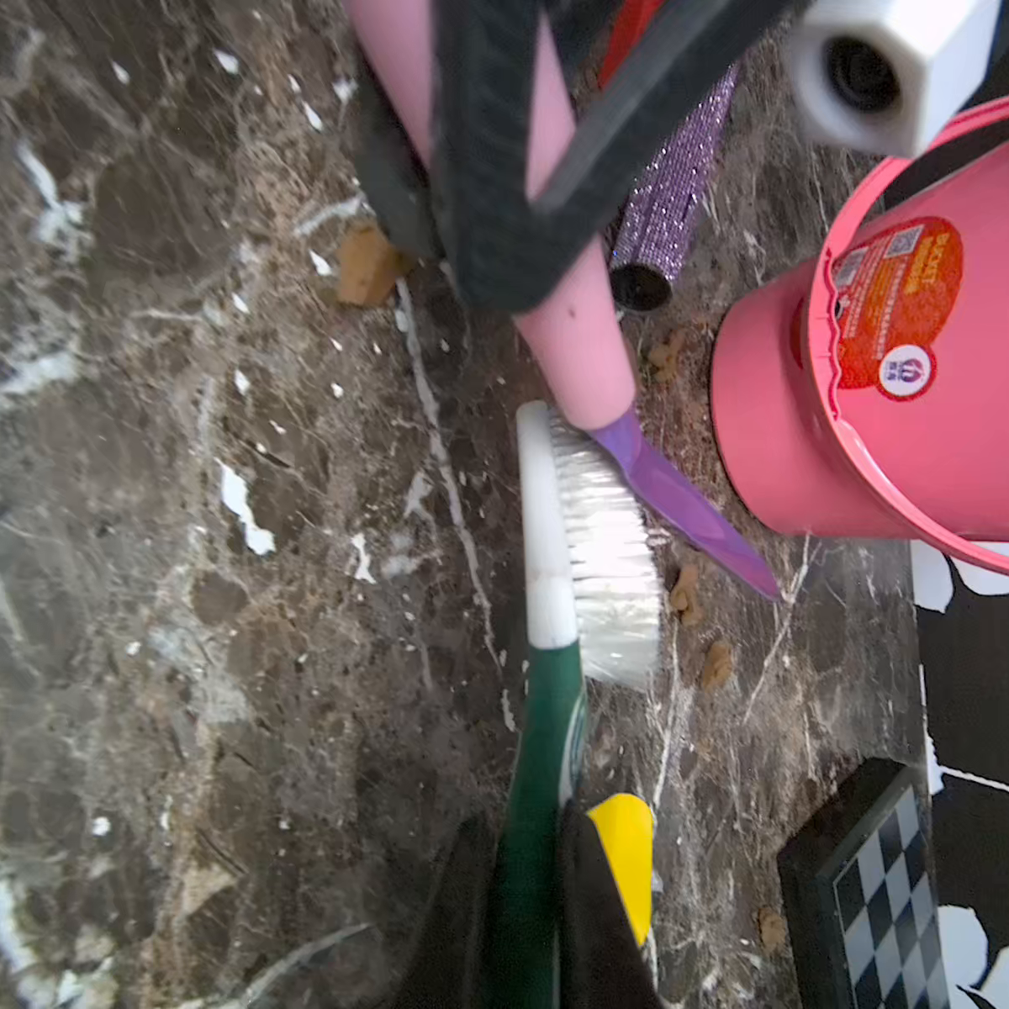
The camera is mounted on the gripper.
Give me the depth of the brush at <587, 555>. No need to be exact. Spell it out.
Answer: Twelve centimetres
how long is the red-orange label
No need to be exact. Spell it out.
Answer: Eight centimetres
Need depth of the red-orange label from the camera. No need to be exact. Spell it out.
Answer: Twenty-six centimetres
